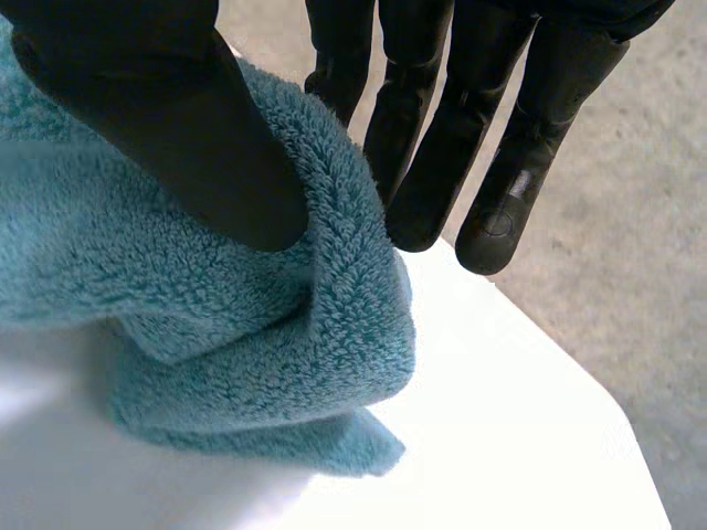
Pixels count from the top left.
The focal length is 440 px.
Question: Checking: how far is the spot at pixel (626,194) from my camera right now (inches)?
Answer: approximately 22.8 inches

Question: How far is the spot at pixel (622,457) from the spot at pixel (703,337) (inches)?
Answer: approximately 9.2 inches

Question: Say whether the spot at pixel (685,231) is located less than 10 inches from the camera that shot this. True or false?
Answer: false

